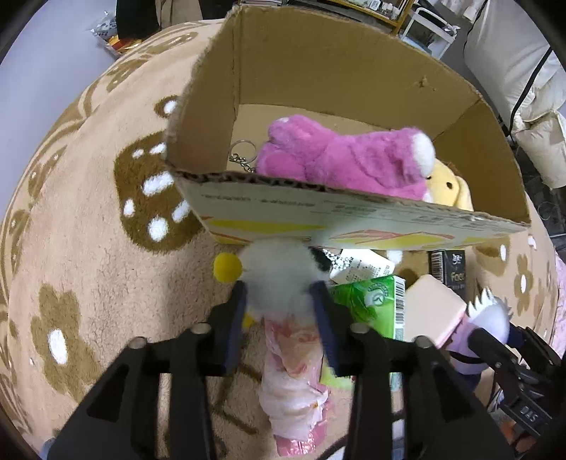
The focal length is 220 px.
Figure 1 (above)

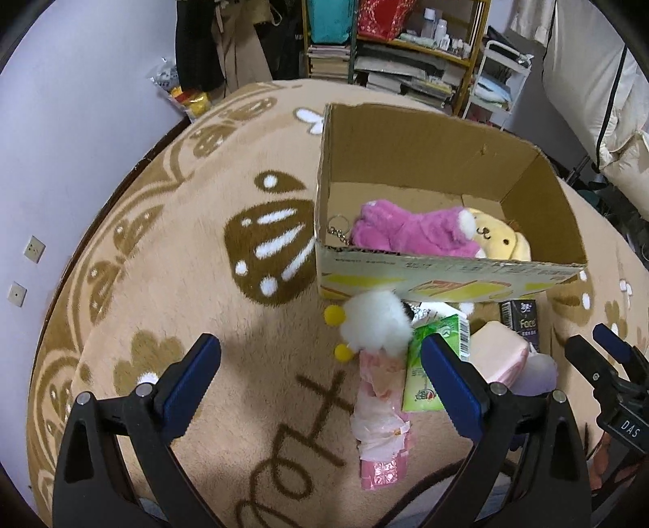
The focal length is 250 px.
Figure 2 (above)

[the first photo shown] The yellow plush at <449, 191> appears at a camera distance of 4.9 in.
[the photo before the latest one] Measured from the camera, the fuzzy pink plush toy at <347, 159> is 4.0 in away.
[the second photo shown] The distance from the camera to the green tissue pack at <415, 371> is 7.0 in.
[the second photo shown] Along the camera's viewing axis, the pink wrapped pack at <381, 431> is 6.3 in out.
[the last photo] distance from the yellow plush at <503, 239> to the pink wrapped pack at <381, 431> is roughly 7.6 in
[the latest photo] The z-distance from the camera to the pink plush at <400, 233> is 7.1 in.
